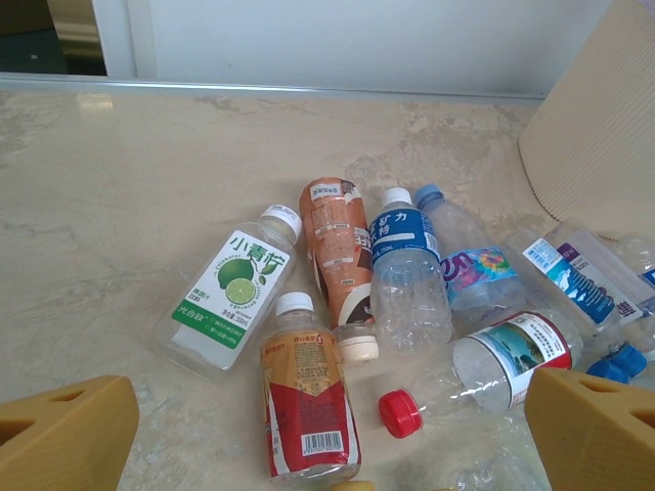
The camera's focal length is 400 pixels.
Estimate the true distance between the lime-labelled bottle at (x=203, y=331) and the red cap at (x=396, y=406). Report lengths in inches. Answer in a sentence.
The vector from the lime-labelled bottle at (x=203, y=331) to the red cap at (x=396, y=406) has a length of 5.9 in.
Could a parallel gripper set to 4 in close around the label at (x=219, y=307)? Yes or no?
Yes.
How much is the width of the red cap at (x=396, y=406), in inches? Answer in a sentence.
The breadth of the red cap at (x=396, y=406) is about 1.1 in.
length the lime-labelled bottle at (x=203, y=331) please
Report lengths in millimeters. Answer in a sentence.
In the real world, the longest dimension of the lime-labelled bottle at (x=203, y=331) is about 156 mm.
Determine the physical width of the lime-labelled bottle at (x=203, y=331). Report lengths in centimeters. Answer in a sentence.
A grasp on the lime-labelled bottle at (x=203, y=331) requires a jaw opening of about 6.0 cm.
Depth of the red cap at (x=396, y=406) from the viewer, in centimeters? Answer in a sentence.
The distance from the camera to the red cap at (x=396, y=406) is 28.8 cm.
